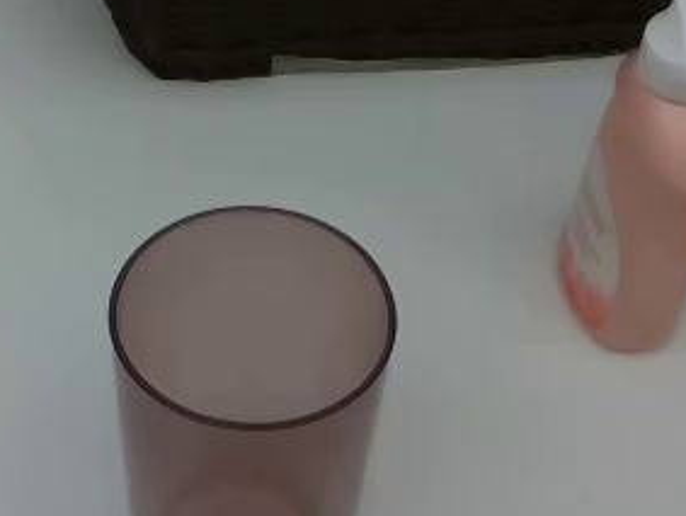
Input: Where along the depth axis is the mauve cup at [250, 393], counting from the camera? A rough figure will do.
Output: 41 cm
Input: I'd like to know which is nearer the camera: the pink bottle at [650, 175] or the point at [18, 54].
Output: The pink bottle at [650, 175]
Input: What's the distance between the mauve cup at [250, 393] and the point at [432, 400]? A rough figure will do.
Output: 7 cm
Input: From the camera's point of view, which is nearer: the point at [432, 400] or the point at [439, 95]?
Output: The point at [432, 400]
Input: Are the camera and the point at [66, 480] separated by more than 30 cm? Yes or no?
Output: Yes
